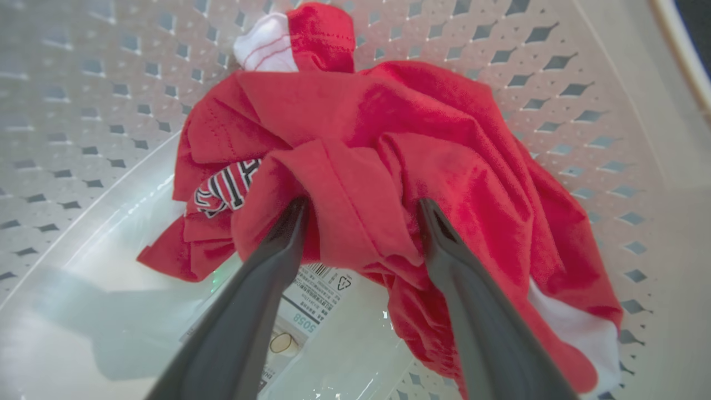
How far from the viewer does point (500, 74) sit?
0.112 m

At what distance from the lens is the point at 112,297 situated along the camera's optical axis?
0.126 metres

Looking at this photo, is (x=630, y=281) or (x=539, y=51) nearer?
(x=539, y=51)

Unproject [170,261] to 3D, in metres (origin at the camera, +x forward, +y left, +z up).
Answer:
(0.127, 0.087, -0.033)

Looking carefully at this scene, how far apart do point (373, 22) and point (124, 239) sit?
152mm

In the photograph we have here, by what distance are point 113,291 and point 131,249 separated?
0.072 ft

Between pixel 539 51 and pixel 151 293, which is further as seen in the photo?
pixel 151 293

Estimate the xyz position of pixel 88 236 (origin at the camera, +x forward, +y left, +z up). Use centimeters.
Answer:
(11.5, 11.8, -2.0)

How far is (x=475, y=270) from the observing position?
0.249 feet

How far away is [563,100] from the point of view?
0.341 feet

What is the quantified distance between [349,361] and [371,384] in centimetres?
2.3

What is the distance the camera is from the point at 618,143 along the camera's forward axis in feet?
0.331

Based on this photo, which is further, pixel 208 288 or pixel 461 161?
pixel 208 288

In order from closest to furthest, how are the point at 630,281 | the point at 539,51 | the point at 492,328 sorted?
the point at 492,328
the point at 539,51
the point at 630,281

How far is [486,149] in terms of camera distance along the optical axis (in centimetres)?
11.8

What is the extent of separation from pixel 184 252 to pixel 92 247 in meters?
0.039

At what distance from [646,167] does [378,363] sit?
0.573ft

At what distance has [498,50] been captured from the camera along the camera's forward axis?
105 millimetres

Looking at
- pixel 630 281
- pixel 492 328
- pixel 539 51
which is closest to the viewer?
pixel 492 328

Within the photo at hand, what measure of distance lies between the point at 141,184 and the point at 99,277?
0.160ft

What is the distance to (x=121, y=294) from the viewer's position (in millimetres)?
128

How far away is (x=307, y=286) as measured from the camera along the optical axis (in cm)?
16.3

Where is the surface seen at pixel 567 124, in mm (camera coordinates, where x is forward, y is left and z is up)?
(109, -87, 27)
